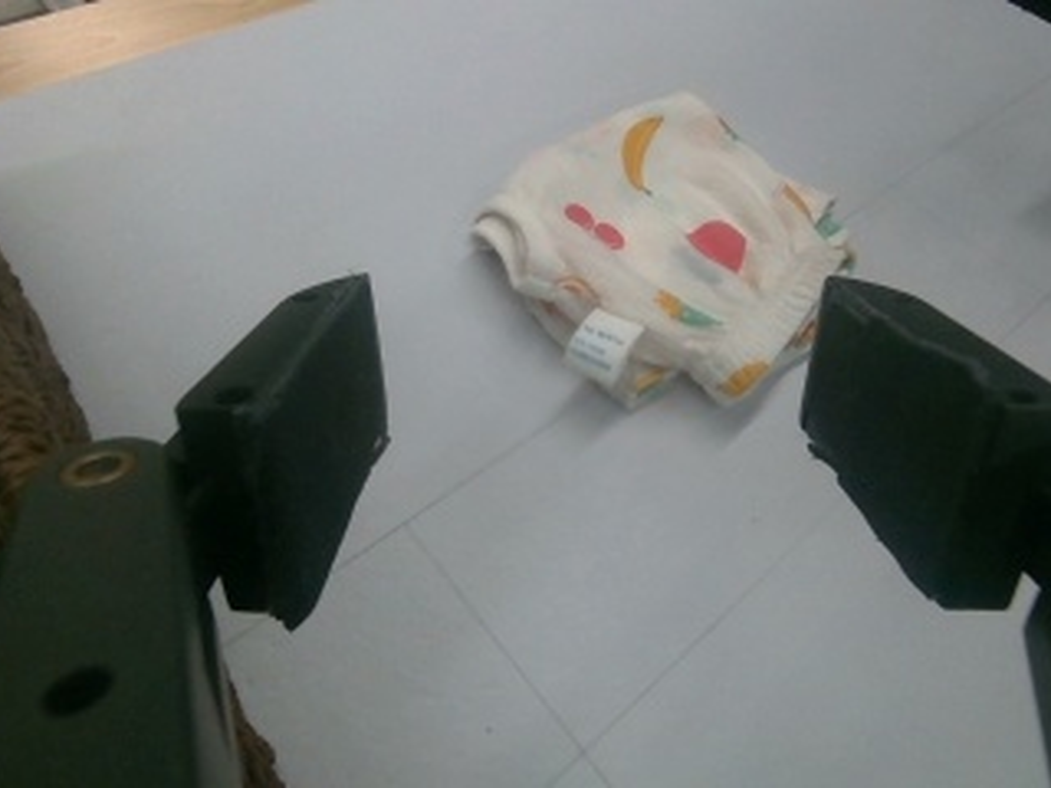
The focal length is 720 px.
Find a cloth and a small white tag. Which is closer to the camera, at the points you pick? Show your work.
Cloth: at (648, 228), depth ≈ 32.2 cm
Small white tag: at (605, 336), depth ≈ 25.7 cm
Compare the depths: 25.7 < 32.2
Closer to the camera: small white tag
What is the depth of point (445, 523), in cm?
24.5
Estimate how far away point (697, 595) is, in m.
0.240
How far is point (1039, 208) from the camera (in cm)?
37.4
